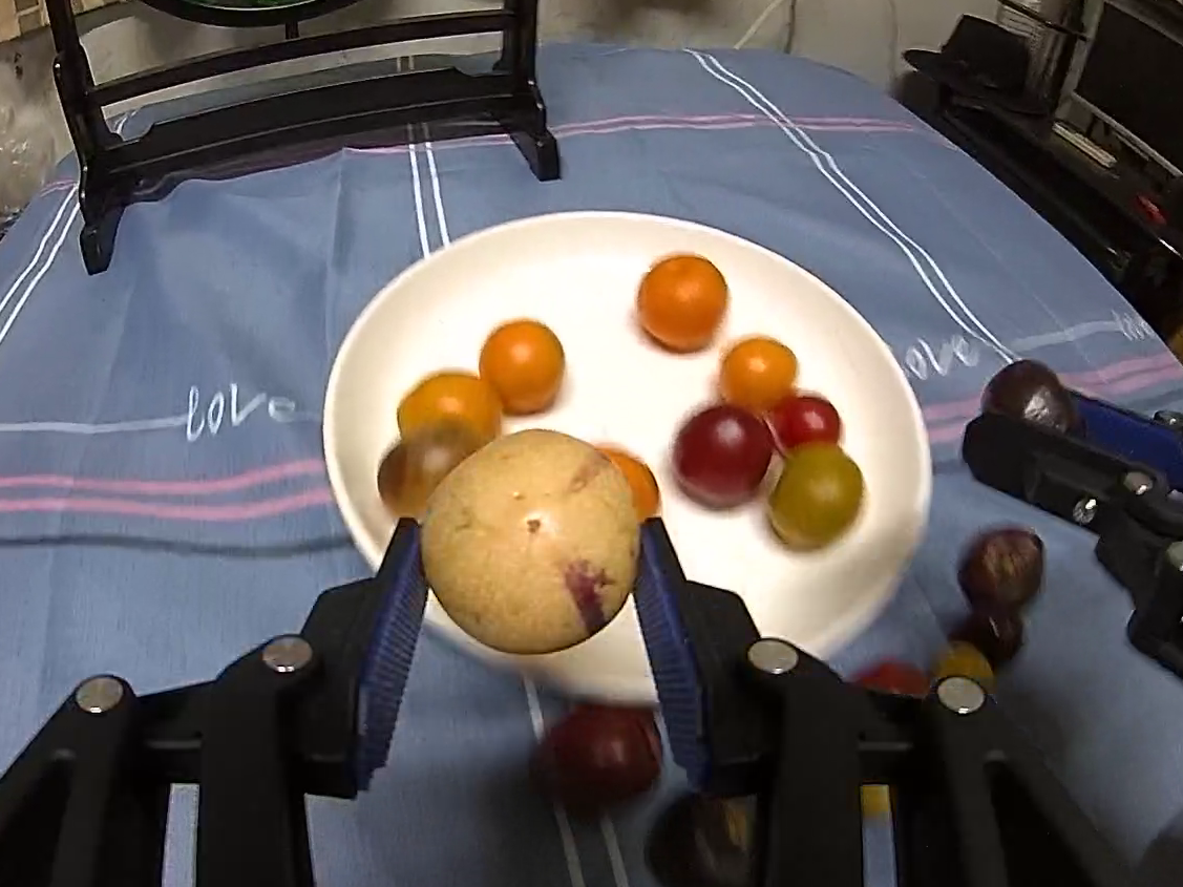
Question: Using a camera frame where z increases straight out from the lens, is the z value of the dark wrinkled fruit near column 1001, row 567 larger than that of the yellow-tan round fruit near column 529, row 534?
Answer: yes

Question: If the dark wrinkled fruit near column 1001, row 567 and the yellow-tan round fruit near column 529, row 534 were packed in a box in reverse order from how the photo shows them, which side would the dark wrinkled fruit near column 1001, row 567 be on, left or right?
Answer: left

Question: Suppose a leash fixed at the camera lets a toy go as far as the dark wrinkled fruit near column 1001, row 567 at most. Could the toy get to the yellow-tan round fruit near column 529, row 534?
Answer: yes

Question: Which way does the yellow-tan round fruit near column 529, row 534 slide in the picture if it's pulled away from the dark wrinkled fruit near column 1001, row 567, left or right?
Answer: left

